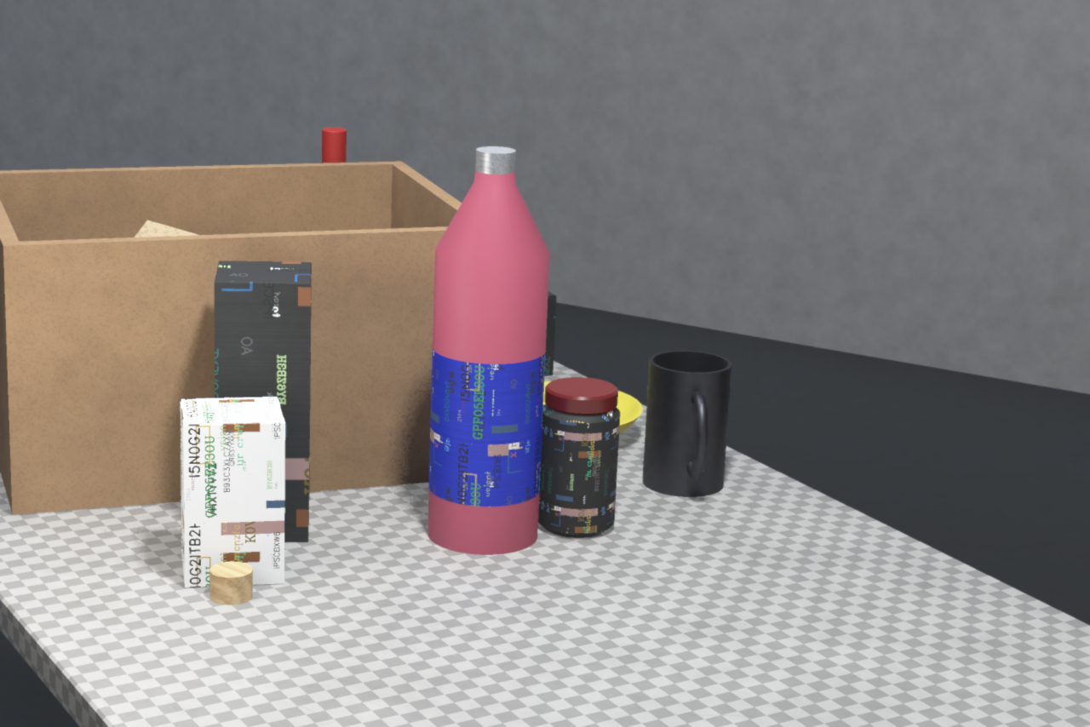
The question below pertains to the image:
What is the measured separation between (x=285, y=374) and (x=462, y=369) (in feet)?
0.445

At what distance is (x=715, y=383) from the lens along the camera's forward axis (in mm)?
1717

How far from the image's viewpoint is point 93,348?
161.5 centimetres

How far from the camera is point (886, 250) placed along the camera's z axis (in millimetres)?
4731

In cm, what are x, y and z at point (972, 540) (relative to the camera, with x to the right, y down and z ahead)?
(76.4, 31.8, 365.5)

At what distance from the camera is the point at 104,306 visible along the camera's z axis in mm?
1609

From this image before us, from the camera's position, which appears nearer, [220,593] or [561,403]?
[220,593]

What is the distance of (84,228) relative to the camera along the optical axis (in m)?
1.875

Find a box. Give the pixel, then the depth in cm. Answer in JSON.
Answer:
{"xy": [232, 487], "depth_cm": 148.9}

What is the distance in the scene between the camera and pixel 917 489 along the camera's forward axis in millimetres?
3909

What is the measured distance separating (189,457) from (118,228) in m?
0.473

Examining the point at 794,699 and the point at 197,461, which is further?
the point at 197,461

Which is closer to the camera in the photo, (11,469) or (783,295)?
(11,469)

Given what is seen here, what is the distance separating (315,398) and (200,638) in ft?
1.044

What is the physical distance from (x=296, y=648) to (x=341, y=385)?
0.335m

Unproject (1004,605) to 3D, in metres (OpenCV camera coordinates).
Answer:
(0.345, 0.182, 1.536)

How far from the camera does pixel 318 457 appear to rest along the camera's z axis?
67.10 inches

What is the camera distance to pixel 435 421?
1.586 metres

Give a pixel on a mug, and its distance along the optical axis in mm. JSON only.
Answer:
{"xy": [686, 423], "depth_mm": 1720}
